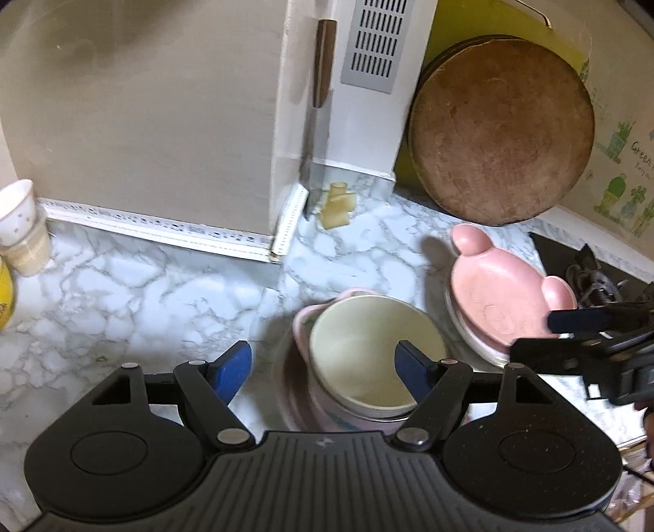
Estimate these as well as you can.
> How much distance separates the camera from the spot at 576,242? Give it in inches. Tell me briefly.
24.9 inches or so.
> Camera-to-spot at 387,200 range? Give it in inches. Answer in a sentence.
It's 21.6 inches away.
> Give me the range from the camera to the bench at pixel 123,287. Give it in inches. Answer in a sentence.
The depth is 13.7 inches.
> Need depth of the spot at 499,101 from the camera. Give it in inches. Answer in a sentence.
It's 14.7 inches away.
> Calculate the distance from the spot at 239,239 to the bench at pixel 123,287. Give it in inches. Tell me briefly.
approx 7.1 inches
